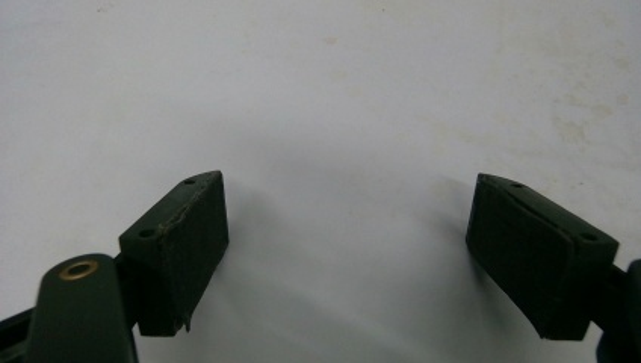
the surface at [139, 198] camera distance:
11 centimeters
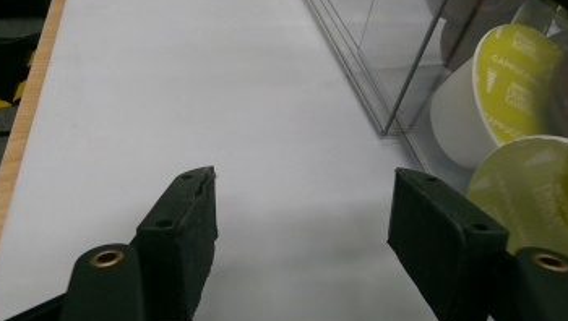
the surface at [119, 141] camera distance:
20 centimeters
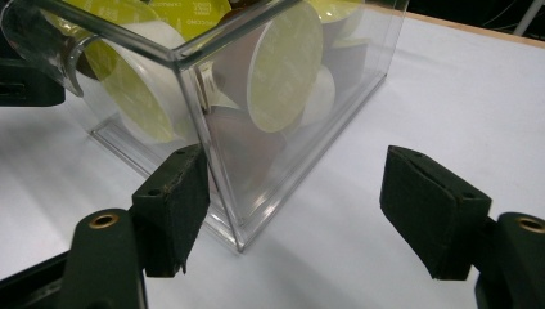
the surface at [523, 161] camera distance:
18 centimeters
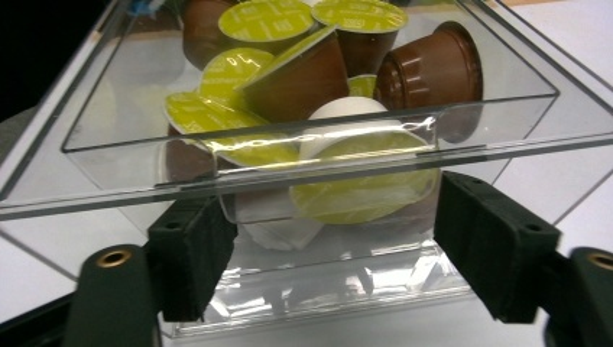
the surface at [553, 252] camera distance:
7 centimeters
